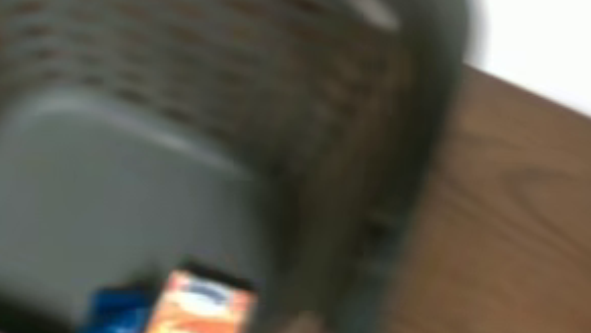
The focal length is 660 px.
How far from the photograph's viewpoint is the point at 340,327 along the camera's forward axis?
229 millimetres

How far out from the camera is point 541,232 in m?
0.550

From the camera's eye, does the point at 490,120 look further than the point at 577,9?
Yes

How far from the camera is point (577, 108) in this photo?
602 millimetres

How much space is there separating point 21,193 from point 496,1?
1.275 ft

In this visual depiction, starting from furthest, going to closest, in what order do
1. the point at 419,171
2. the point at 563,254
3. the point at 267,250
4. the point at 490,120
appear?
the point at 490,120, the point at 563,254, the point at 267,250, the point at 419,171

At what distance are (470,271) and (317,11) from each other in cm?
28.0

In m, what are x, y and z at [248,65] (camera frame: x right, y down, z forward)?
(-0.027, -0.062, 0.414)

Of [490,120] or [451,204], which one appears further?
[490,120]

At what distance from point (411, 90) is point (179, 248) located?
0.240 metres

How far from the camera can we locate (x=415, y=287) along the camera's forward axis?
0.516m

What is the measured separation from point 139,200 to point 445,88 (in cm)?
28.4

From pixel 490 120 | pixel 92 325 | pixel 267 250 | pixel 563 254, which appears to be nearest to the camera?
pixel 92 325

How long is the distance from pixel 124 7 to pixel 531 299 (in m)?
0.377

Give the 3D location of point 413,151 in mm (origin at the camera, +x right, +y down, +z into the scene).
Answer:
(46, -6, 253)

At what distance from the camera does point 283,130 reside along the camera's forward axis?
0.455m

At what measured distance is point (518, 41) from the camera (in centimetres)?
55.5

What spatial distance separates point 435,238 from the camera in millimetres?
535

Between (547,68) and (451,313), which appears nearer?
(451,313)

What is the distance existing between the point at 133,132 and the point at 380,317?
32.5 centimetres

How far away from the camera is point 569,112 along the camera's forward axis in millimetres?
606

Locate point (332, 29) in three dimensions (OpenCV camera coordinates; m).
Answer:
(0.020, -0.073, 0.349)

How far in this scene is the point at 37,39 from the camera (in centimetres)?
46.1
